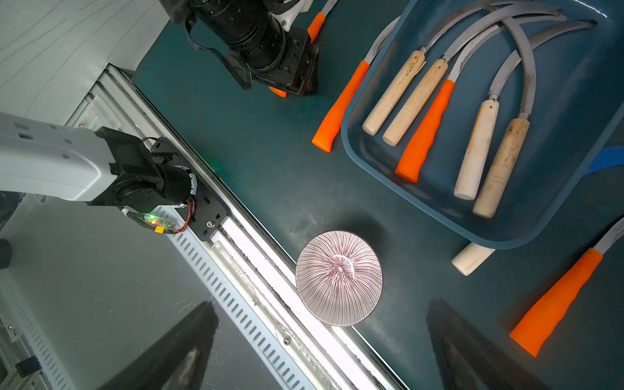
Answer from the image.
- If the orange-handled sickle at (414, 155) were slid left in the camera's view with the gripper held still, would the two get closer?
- yes
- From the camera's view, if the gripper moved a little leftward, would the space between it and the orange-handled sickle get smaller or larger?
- larger
